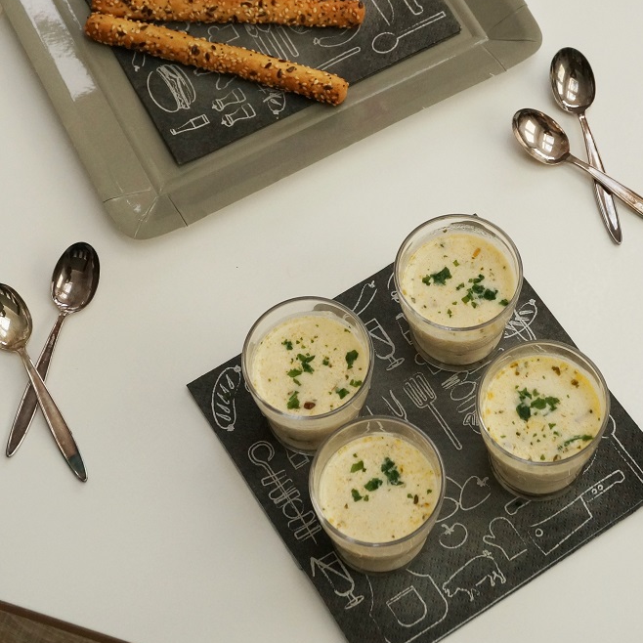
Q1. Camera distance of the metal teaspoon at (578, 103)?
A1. About 78.9 cm.

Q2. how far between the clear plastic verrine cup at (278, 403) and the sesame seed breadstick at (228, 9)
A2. About 21.0 cm.

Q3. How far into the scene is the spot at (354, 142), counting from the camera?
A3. About 77.5 cm.

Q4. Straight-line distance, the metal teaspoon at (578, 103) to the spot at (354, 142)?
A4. About 11.4 cm.

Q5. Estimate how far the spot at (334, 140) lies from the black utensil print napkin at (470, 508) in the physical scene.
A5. About 19.1 cm.

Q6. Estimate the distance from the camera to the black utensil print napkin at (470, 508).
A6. About 70.0 cm.

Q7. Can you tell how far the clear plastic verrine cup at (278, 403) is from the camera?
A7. About 69.7 cm.

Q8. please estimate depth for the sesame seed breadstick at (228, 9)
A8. About 79.4 cm.

